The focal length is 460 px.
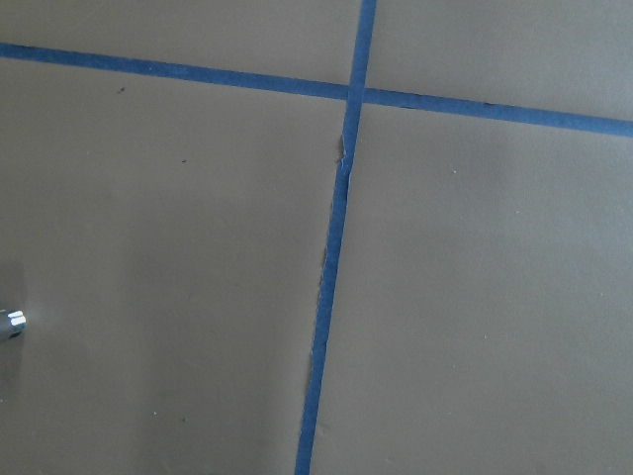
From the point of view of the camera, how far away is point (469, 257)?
0.311m

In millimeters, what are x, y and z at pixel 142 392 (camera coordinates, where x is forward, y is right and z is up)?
(319, -122, -109)

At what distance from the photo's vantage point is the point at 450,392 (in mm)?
313

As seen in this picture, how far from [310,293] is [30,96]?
239mm

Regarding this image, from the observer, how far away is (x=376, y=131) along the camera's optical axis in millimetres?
311

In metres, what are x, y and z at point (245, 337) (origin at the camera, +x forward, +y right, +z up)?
(0.316, -0.050, -0.071)

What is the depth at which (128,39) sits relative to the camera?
1.035 ft

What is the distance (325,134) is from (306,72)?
0.144 feet

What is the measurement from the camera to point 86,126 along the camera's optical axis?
31.7 cm

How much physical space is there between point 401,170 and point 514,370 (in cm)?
15.7

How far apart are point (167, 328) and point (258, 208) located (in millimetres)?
105

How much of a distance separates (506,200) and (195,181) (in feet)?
0.698

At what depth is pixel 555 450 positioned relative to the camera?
0.311 meters

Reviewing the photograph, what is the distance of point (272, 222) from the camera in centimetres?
31.4

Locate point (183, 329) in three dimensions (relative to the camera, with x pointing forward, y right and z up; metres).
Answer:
(0.318, -0.093, -0.065)

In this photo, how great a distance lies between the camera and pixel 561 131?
307 millimetres

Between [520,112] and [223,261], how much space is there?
226mm

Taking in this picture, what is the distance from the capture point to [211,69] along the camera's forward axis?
0.314 metres
